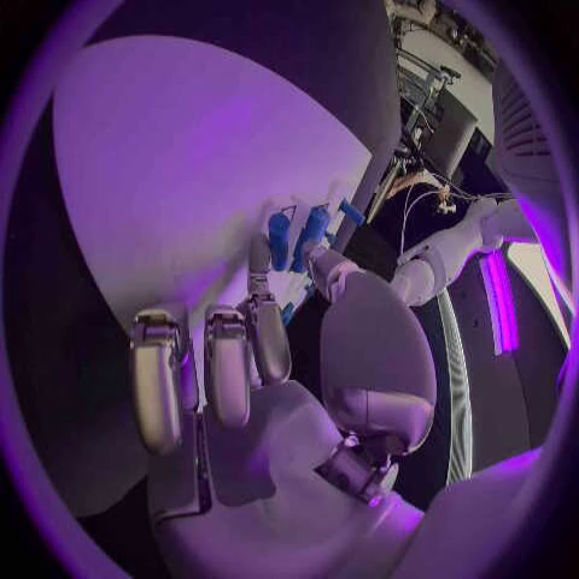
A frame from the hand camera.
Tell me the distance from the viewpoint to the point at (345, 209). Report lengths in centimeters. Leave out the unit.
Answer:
22.6
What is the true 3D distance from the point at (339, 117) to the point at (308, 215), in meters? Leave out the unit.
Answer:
0.084
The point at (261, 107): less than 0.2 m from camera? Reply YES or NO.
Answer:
YES
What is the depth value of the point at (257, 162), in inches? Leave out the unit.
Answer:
3.3
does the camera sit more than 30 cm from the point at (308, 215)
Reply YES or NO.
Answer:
NO
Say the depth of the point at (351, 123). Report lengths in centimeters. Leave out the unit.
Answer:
13.3
